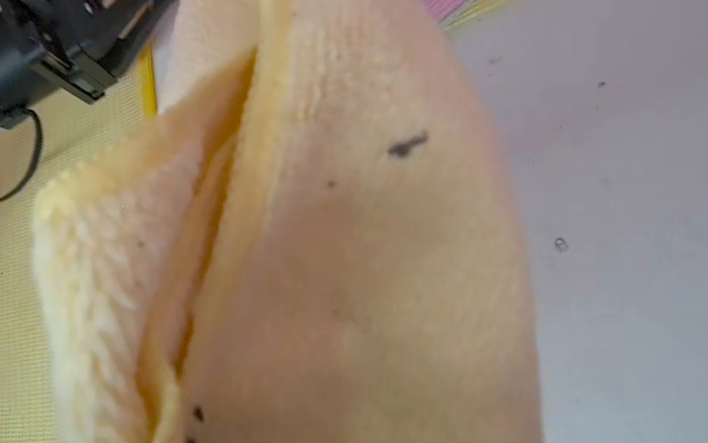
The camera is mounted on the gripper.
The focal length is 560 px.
Operator: In this picture, how far from the camera is the spot at (639, 393)? In inches, please.
Robot: about 11.5 inches
Operator: Estimate how far the spot at (26, 11) lies from the spot at (592, 74) in the physical scene. In inches, please.
Robot: about 11.7 inches
Operator: What is the Euclidean distance between the spot at (639, 393) and the spot at (577, 199)? In inches, please.
Robot: about 3.2 inches
Operator: How far is the spot at (606, 401) from me, looking through this camera? In inches, please.
Robot: about 11.6 inches
Operator: Can you tell how far the spot at (592, 74) is from the camera? In inches, please.
Robot: about 12.5 inches
Operator: dist the spot at (520, 61) to the spot at (606, 401)? In inches, please.
Robot: about 6.1 inches
Operator: Tell me the distance from the camera to the spot at (26, 11). In inches, please.
Robot: about 10.3 inches
Operator: What's the range from the camera to the spot at (520, 61)? In inches, please.
Robot: about 12.8 inches
